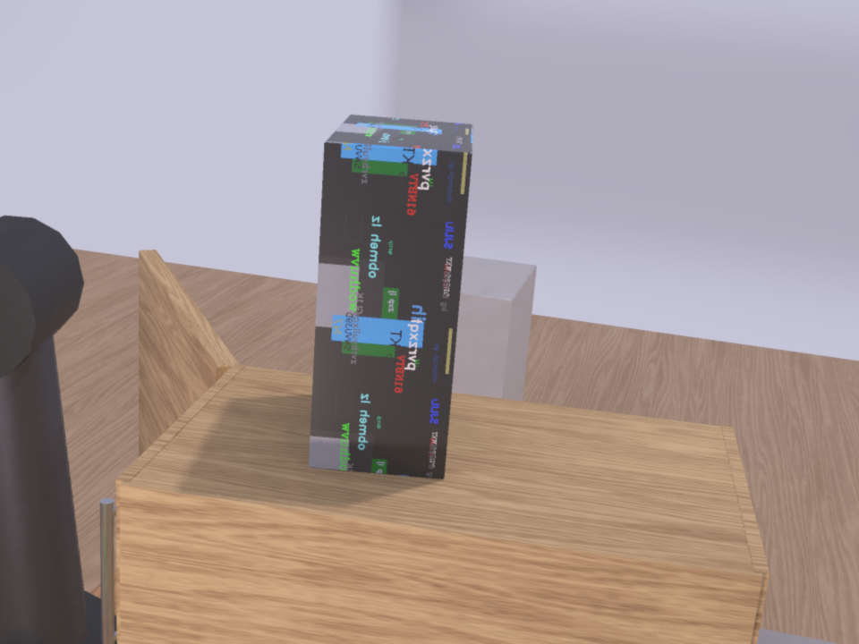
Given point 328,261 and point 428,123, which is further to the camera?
point 428,123

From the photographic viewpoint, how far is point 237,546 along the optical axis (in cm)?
50.5

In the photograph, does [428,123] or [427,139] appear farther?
[428,123]

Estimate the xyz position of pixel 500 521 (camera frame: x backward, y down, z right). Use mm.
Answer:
(-499, 87, 31)

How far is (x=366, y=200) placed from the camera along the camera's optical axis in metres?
0.498

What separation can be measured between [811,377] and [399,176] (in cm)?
422.4

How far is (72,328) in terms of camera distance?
432.1 centimetres

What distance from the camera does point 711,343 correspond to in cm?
476.7

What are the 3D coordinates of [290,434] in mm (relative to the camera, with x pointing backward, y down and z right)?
(-574, 57, -70)

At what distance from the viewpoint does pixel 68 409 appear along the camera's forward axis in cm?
357.0

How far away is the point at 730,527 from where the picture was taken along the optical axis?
51.1cm

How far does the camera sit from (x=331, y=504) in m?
0.503

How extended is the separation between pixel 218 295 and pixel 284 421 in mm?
4382

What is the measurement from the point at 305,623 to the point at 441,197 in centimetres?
20.0

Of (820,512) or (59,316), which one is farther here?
(820,512)

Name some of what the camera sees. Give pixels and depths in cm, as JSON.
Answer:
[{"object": "box", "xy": [388, 294], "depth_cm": 51.0}]

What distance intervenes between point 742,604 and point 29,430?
640 millimetres

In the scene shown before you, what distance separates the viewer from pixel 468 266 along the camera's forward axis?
3.656 meters
